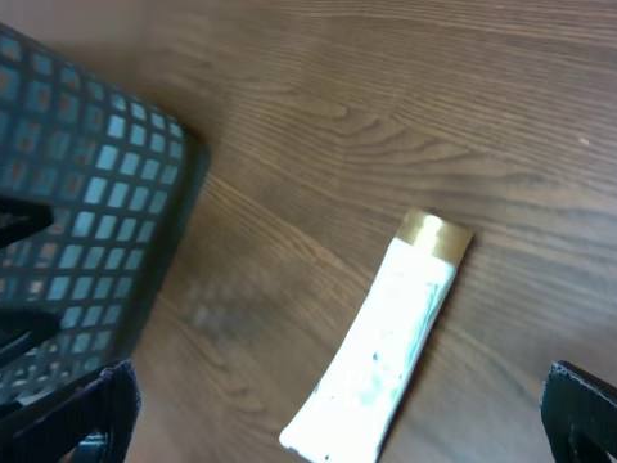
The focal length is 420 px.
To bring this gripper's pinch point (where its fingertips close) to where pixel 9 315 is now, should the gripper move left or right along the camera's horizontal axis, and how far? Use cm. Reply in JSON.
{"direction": "left", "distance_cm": 15.6}

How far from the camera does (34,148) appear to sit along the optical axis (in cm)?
37.5

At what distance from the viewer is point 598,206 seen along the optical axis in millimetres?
245

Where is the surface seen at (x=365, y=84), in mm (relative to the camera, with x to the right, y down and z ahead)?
(53, -135, 379)

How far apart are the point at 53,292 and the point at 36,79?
211 mm

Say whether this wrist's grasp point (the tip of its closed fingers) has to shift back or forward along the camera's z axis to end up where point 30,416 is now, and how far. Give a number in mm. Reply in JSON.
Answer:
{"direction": "back", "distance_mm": 25}

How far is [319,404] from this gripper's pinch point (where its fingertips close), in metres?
0.241

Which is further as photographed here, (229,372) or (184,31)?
(184,31)

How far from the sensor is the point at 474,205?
0.296 metres

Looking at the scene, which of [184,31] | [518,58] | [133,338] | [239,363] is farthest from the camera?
[184,31]

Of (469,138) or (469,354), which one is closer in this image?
(469,354)

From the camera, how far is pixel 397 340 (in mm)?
274

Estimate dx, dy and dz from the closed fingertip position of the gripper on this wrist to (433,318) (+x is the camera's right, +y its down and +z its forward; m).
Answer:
(0.078, 0.024, 0.182)

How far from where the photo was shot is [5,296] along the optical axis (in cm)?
41.1

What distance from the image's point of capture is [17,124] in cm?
35.9

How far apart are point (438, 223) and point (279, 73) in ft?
0.920

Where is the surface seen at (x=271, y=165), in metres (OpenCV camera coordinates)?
(-0.038, -0.070, 0.443)

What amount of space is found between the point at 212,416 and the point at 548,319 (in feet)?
1.127

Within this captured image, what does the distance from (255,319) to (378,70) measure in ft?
0.873

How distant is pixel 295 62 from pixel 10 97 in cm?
25.5

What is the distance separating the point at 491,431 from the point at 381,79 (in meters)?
0.293

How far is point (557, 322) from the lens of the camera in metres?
0.250

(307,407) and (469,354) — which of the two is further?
(307,407)

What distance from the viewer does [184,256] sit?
520 millimetres

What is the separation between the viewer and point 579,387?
0.254 ft

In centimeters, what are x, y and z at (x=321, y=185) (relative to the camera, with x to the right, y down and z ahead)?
(1.3, -4.3, 39.3)

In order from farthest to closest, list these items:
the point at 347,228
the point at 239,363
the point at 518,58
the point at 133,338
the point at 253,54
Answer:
the point at 133,338 > the point at 253,54 > the point at 239,363 > the point at 347,228 > the point at 518,58
